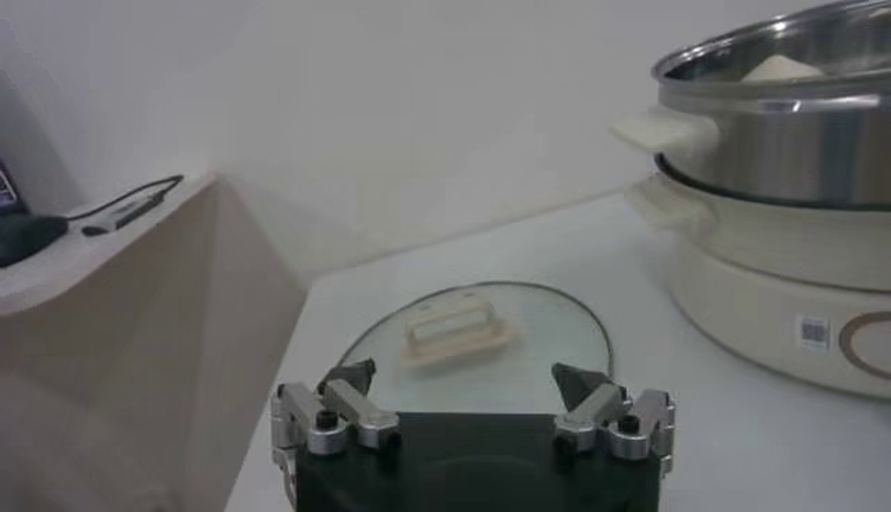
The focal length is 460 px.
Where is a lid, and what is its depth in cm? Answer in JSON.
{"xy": [465, 349], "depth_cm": 41.9}
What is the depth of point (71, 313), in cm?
72.2
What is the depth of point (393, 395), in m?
0.43
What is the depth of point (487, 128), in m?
0.64
